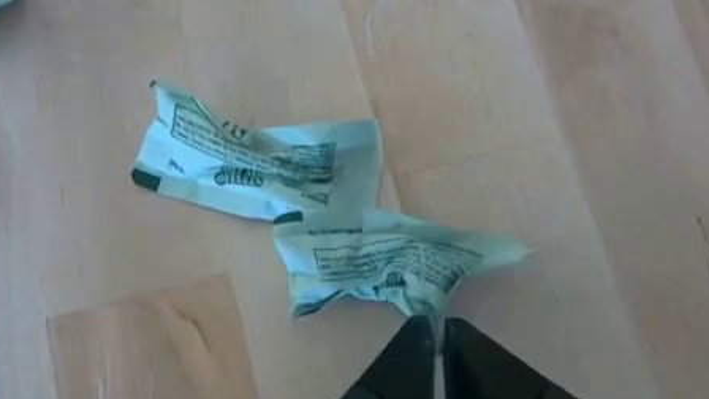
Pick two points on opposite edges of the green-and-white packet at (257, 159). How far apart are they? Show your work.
Physical span ~ 5.7 cm
Endpoints: (145, 141), (379, 180)
Span in the image = sqrt((379 - 145)**2 + (180 - 141)**2) = 237 px
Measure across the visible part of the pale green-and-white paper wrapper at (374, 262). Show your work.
Physical span ~ 5.2 cm
Endpoints: (283, 262), (506, 264)
Span in the image = sqrt((506 - 283)**2 + (264 - 262)**2) = 223 px
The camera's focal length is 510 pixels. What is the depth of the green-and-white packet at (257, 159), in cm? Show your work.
Depth = focal length * physical span / span in the image = 510 * 5.7 / 237 = 12.3 cm
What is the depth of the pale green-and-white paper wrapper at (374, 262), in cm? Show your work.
Depth = focal length * physical span / span in the image = 510 * 5.2 / 223 = 11.9 cm
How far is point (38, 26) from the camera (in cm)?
13.1
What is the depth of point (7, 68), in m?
0.128
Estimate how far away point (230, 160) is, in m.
0.119
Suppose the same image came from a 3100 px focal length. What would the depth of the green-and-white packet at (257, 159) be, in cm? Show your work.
Depth = focal length * physical span / span in the image = 3100 * 5.7 / 237 = 74.6 cm
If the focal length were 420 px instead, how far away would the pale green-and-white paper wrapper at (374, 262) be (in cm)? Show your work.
Depth = focal length * physical span / span in the image = 420 * 5.2 / 223 = 9.8 cm
